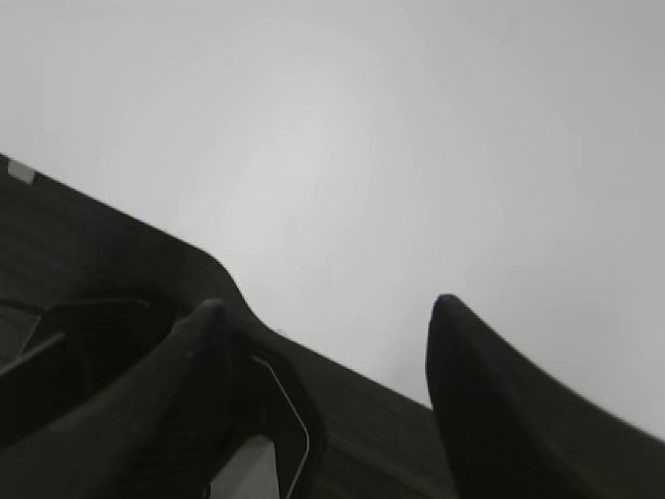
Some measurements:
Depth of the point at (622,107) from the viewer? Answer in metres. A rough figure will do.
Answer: 0.31
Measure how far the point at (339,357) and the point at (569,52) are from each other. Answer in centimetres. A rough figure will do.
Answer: 23
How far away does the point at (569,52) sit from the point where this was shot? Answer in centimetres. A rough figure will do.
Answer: 31
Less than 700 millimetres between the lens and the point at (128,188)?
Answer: yes
